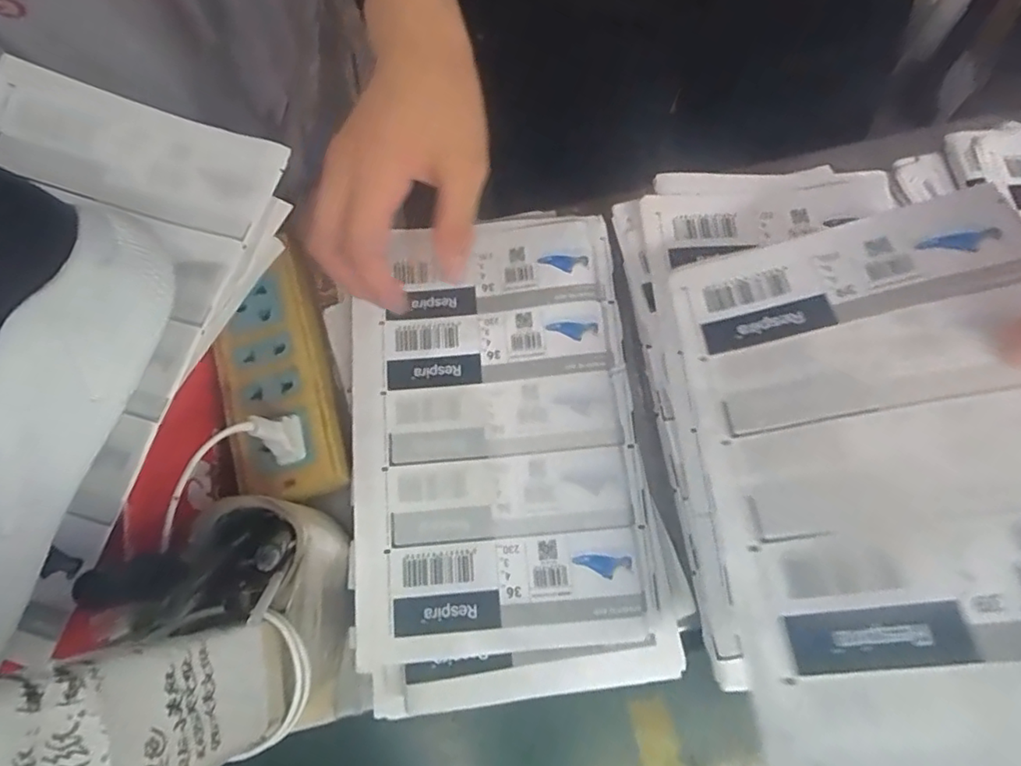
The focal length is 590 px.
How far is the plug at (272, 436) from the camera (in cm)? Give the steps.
Endpoints: (245, 432), (303, 432)
Real size ≈ 2.9 cm
Size in the image = 303 − 245 = 58 px
Depth = focal length × real size / size in the image = 590 × 2.9 / 58 = 29.5 cm
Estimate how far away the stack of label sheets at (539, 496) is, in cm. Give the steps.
Endpoints: (517, 217), (517, 703)
Real size ≈ 27.1 cm
Size in the image = 703 − 217 = 486 px
Depth = focal length × real size / size in the image = 590 × 27.1 / 486 = 32.9 cm
